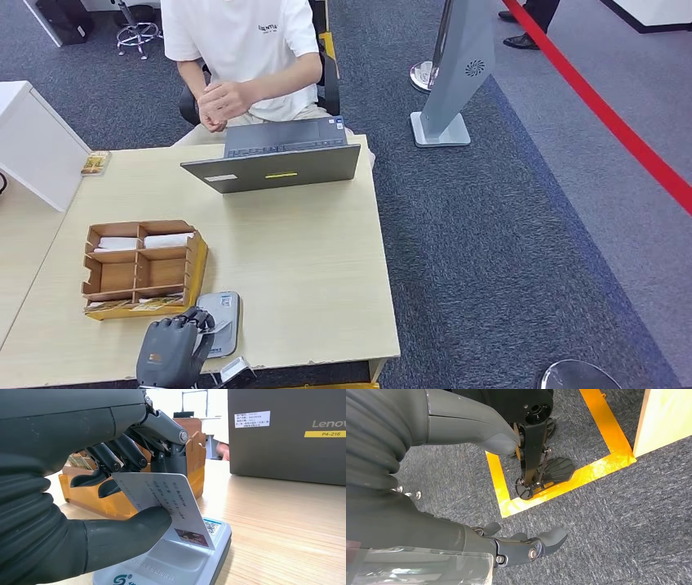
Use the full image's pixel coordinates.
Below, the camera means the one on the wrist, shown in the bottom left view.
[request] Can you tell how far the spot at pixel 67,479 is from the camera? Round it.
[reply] Approximately 30 cm.
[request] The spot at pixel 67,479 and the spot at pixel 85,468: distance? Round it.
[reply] It comes to 6 cm.
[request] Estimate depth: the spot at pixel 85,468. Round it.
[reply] I'd say 27 cm.
